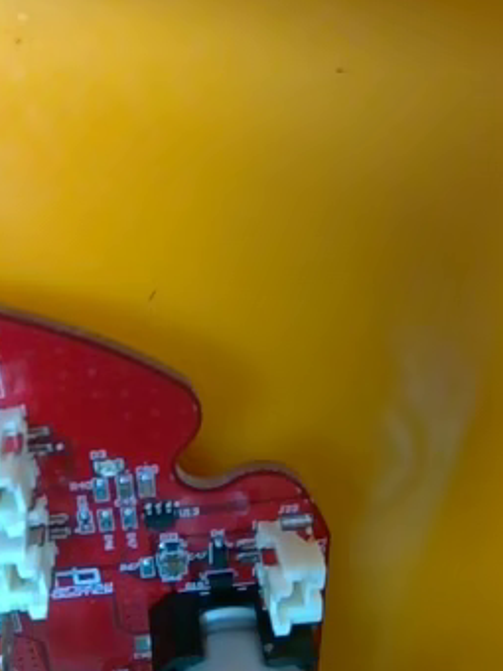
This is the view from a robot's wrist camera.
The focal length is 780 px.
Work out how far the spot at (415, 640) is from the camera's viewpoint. 10.2 centimeters
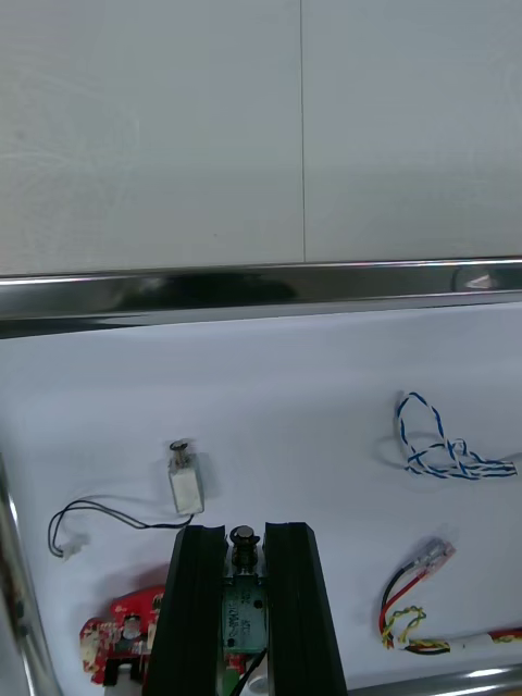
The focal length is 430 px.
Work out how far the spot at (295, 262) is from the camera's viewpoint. 15.5 centimeters
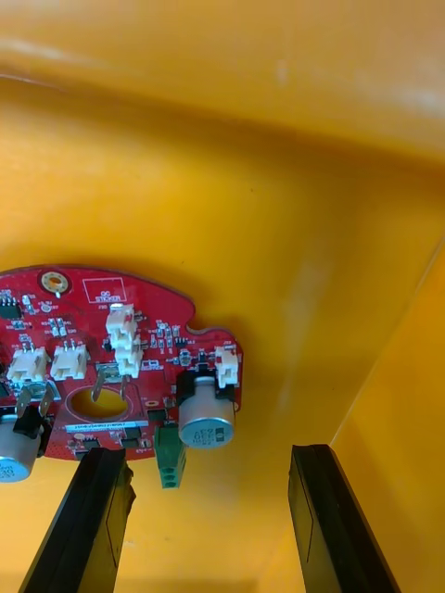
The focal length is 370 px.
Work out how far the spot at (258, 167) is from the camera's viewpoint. 8.9 centimeters
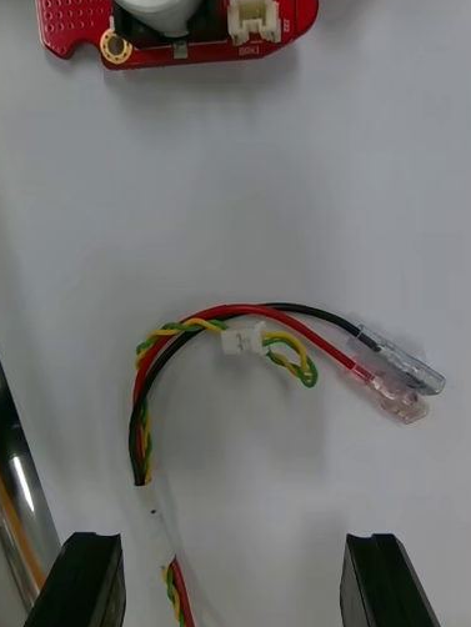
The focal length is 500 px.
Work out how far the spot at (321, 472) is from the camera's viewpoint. 12.2 centimeters
